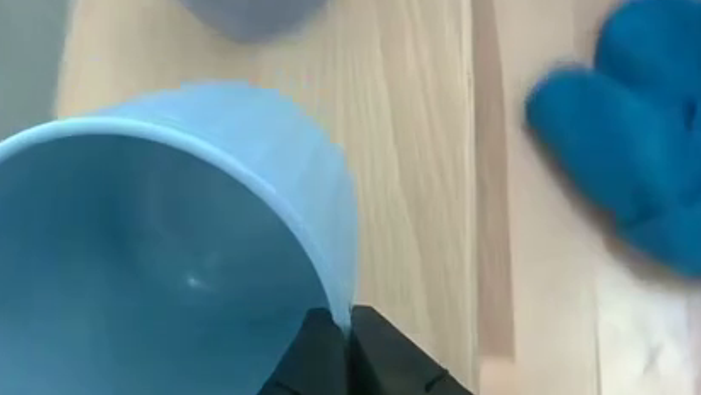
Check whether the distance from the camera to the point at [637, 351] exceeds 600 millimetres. no
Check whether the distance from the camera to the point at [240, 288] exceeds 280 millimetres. no
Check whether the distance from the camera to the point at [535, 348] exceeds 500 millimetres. no
